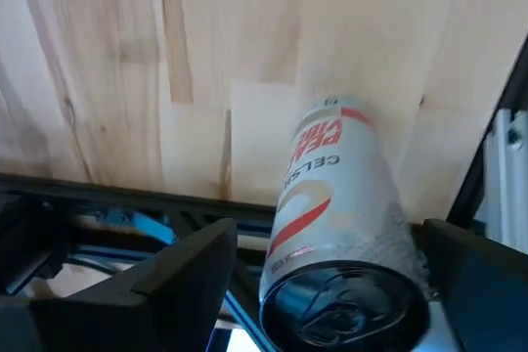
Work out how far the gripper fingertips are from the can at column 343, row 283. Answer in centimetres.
2.0 centimetres.
